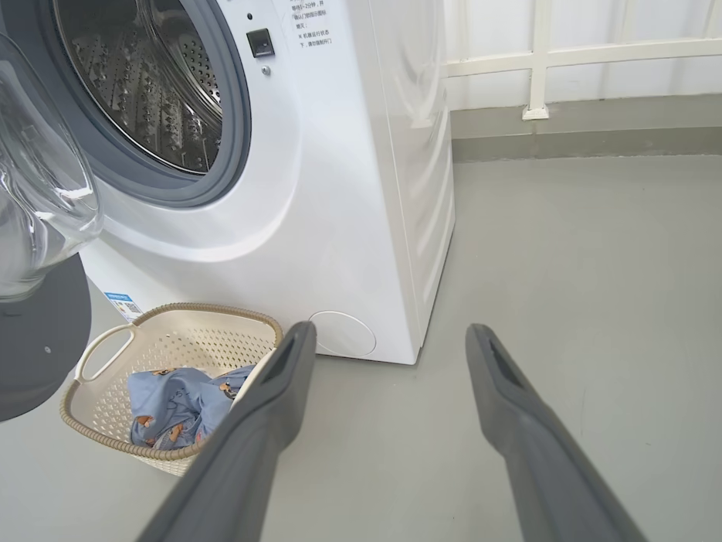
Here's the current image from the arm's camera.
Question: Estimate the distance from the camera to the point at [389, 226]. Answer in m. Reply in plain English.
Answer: The camera sees the point at [389, 226] at a depth of 0.397 m.

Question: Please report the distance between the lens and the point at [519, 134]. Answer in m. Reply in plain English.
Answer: Looking through the camera, the point at [519, 134] is about 0.933 m away.

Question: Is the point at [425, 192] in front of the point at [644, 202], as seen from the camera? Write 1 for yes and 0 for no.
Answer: 1

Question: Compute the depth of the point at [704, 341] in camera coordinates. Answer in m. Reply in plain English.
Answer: The point at [704, 341] lies at roughly 0.481 m from the camera.

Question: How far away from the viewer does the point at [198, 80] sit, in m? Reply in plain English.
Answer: The point at [198, 80] appears at a camera distance of 0.552 m.

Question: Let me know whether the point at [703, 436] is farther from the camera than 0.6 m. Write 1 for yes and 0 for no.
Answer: 0

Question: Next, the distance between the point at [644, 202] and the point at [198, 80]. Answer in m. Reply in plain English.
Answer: A straight line from the point at [644, 202] to the point at [198, 80] would be 0.838 m long.

